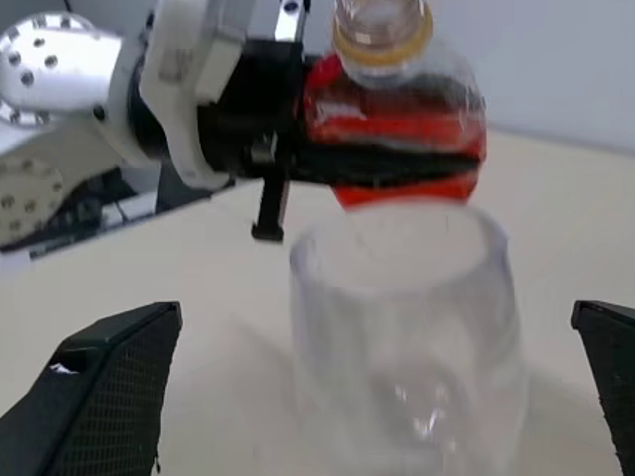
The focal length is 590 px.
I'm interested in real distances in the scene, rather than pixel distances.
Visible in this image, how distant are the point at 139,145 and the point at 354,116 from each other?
94mm

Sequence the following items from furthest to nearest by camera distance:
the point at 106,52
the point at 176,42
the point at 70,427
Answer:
the point at 106,52 → the point at 176,42 → the point at 70,427

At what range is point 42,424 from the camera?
0.204ft

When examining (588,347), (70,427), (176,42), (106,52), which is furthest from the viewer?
(106,52)

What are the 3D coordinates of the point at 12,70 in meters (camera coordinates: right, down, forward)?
(-0.124, -0.068, 0.239)

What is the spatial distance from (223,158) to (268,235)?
36 millimetres

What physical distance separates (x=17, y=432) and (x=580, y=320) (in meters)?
0.089

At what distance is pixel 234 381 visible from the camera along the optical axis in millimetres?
397

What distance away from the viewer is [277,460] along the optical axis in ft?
1.074

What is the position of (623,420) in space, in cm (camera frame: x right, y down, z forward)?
(4.6, 2.7, 8.7)

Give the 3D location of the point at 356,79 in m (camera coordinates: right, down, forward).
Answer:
(0.014, -0.056, 0.209)

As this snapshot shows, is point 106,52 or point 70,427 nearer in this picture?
point 70,427

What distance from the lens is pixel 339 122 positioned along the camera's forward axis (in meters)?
0.225

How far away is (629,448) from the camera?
0.278 feet

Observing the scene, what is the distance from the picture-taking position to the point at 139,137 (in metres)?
0.247

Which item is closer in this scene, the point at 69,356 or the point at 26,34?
the point at 69,356

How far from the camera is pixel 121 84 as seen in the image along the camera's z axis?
23.6 centimetres

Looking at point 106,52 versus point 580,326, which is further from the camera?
point 106,52

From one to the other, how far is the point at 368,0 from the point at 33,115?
0.477ft

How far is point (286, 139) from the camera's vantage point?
0.229 meters

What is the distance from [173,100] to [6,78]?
9.1 cm

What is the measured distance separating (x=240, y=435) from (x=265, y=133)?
205mm

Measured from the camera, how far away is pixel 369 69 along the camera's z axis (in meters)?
0.195
